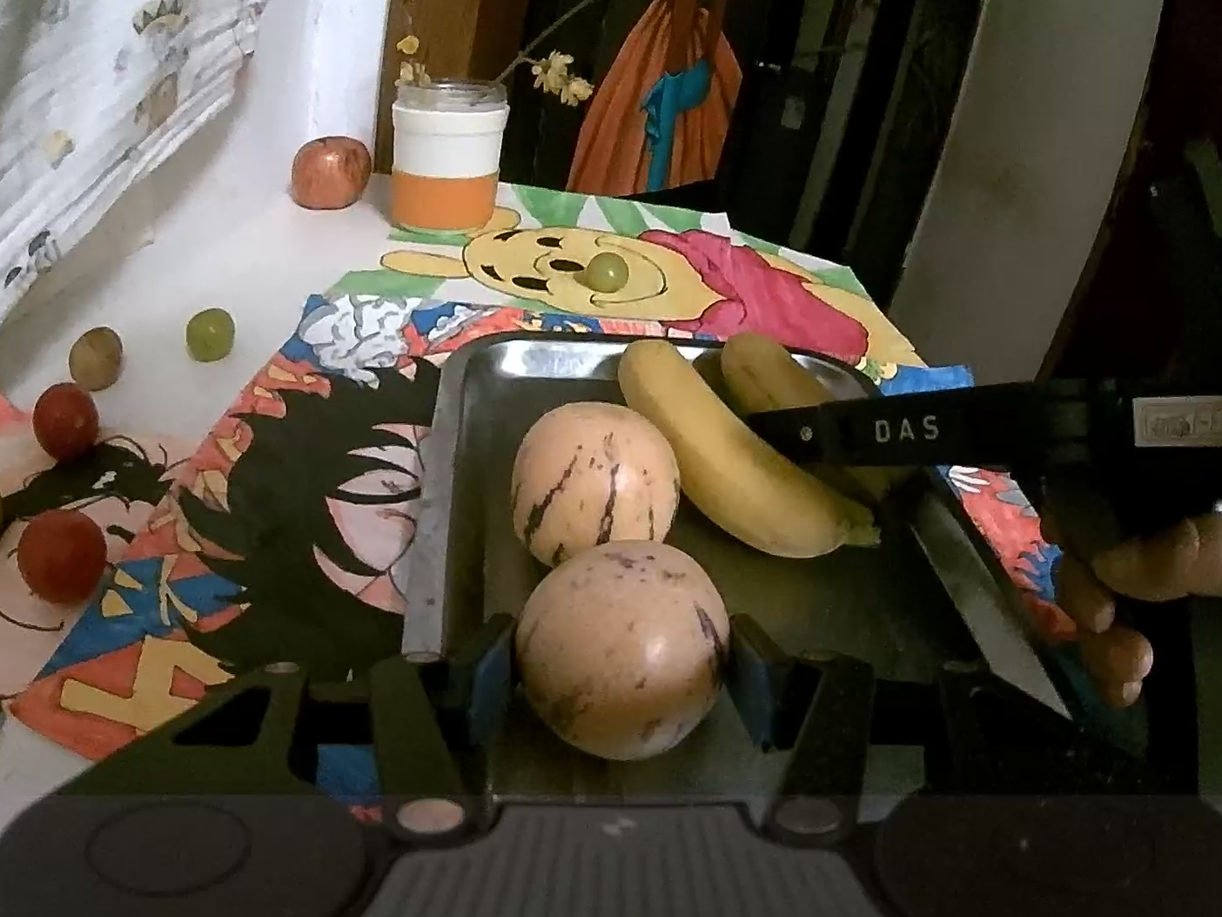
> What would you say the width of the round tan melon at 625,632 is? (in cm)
Somewhere near 4.6 centimetres.
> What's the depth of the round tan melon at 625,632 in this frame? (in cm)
Close to 12.8 centimetres.
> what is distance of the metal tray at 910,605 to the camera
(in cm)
It's roughly 20.8 centimetres from the lens.
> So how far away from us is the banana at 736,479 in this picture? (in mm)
Approximately 209 millimetres.
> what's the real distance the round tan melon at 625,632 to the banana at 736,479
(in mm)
Approximately 94 millimetres.
